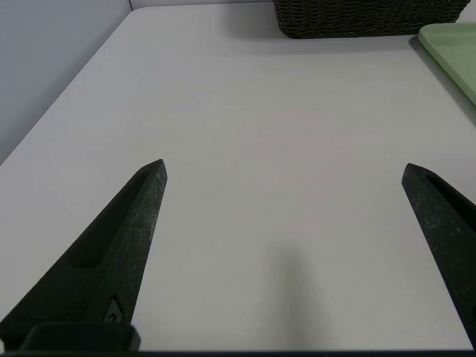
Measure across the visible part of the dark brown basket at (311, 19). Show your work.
Actual span ≈ 23.6 cm
Opposite edges: (277, 19), (456, 19)
Apparent span = 456 - 277 = 179 px
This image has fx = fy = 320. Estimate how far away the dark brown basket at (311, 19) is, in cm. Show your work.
Depth = focal length * actual span / apparent span = 320 * 23.6 / 179 = 42.2 cm
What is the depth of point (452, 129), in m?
0.28
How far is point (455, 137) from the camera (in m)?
0.28
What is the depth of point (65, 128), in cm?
31.2
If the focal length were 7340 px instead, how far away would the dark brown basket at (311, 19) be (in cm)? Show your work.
Depth = focal length * actual span / apparent span = 7340 * 23.6 / 179 = 967.7 cm
